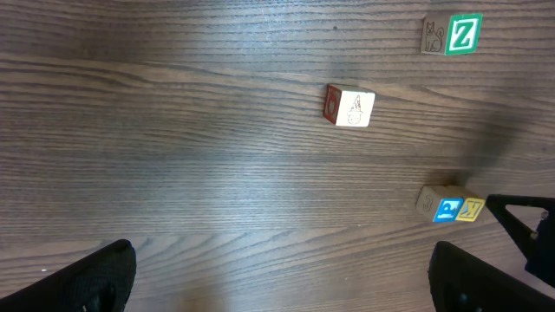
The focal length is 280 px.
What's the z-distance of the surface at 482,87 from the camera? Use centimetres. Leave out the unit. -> 28.7
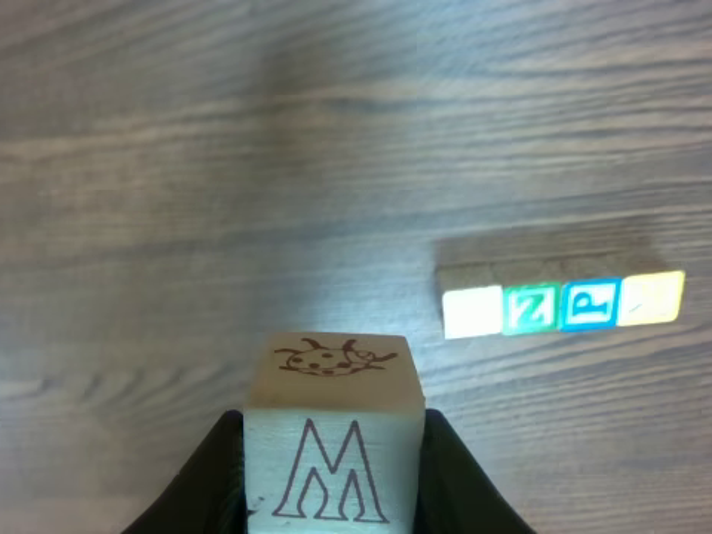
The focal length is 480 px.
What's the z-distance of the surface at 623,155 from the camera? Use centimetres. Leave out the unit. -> 26.0
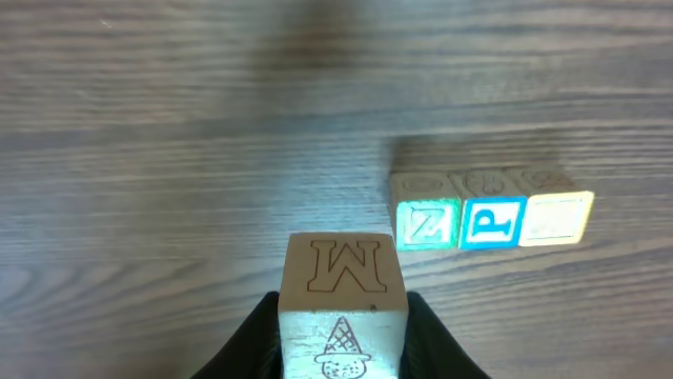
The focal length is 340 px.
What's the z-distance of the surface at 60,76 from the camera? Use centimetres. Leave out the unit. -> 16.4
